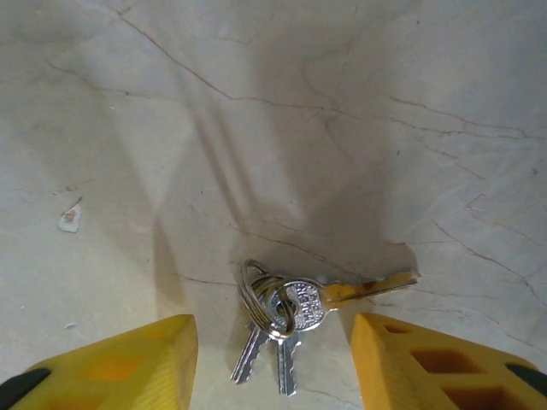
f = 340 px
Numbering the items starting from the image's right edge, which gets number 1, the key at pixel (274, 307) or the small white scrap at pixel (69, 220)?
the key

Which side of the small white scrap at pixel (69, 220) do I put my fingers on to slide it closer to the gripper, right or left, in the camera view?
left

